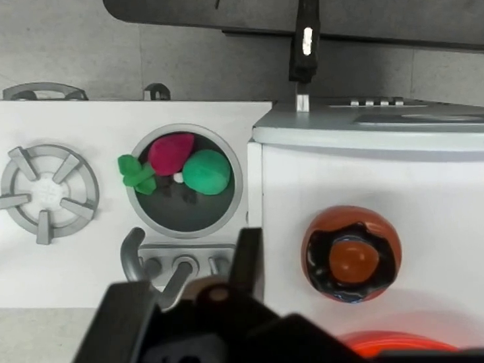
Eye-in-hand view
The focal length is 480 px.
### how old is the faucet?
can't tell from the photo

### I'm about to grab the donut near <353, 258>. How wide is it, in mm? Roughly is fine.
Approx. 58 millimeters.

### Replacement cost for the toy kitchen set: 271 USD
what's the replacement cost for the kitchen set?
271 USD

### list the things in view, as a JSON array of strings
["toy sink", "faucet", "toy stove burner", "green and dark pink plush toy", "brown donut with dark icing", "red round object", "white countertop", "gripper"]

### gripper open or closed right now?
looks open

